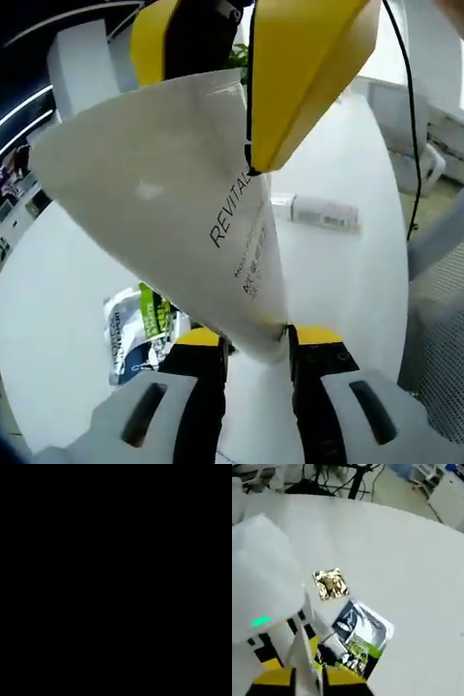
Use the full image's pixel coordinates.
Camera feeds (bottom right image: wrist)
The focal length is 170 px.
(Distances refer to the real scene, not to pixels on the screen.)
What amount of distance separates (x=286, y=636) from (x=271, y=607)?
0.714 ft

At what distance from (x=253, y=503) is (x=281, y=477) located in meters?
1.095

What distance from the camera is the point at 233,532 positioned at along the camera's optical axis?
7.5 cm

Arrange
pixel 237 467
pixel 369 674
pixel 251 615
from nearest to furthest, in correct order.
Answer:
pixel 251 615, pixel 369 674, pixel 237 467

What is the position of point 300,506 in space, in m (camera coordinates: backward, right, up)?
(-0.447, -0.127, 0.214)

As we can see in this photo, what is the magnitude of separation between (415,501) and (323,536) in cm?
259.4

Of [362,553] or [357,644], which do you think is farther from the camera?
[362,553]

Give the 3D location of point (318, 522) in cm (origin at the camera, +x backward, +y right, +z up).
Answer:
(-43.1, -7.3, 15.3)

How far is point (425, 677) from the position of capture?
0.317m

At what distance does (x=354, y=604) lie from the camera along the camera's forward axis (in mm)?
344

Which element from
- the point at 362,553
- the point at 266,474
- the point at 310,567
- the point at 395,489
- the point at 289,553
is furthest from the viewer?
the point at 395,489

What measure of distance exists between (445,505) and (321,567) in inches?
109.65

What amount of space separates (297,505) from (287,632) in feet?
1.161

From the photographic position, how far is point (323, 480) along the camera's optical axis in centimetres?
175.8

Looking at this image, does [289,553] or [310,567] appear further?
[310,567]

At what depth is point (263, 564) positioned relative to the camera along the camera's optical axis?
3.14 inches

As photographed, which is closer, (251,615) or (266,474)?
(251,615)

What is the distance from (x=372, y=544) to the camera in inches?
17.79

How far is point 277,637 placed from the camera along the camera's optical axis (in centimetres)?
26.3

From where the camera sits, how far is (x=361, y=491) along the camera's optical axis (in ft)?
6.426

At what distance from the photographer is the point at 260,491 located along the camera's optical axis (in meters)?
1.169

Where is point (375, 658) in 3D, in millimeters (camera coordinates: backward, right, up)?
(-301, 58, -147)

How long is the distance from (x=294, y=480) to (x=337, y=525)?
155.3 cm
